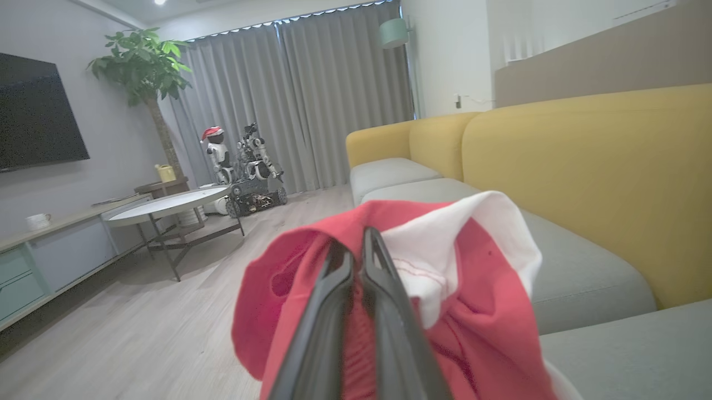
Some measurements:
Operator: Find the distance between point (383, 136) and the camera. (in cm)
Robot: 270.2 cm
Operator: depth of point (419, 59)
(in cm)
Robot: 284.1 cm
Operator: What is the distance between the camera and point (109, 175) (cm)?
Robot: 227.9 cm
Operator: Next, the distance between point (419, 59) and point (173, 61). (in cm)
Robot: 253.3 cm
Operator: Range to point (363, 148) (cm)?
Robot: 276.3 cm
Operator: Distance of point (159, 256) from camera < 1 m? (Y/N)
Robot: N
